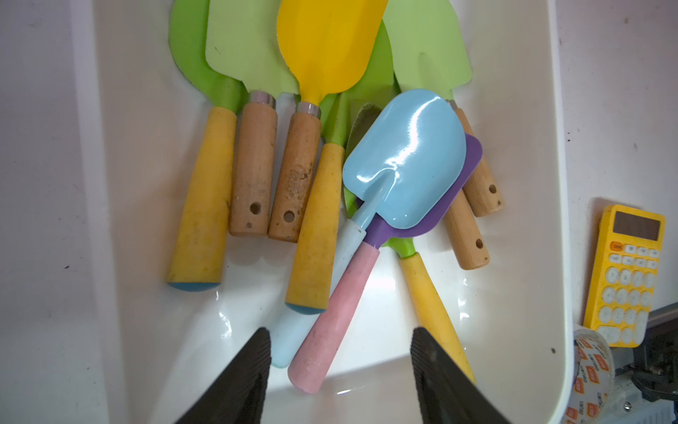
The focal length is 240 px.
[request] Depth of the spot at [444, 94] from the viewer?
[reply] approximately 19.3 centimetres
[request] Depth to the blue-bladed shovel at [403, 157], please.
[reply] approximately 15.7 centimetres
[request] What is the depth value of the pink handle at [332, 319]?
[reply] approximately 15.9 centimetres
[request] From the blue-bladed shovel at [403, 157], how far is the white storage box at [531, 184]?
[reply] approximately 9.1 centimetres
[request] Estimate the distance from the camera to the white storage box at [531, 184].
[reply] approximately 16.2 centimetres
[request] which of the spot at [363, 170] and the spot at [465, 72] does the camera see from farther away
[reply] the spot at [465, 72]
[request] What distance is the spot at [182, 160] from the camera at?
[reply] approximately 15.3 centimetres
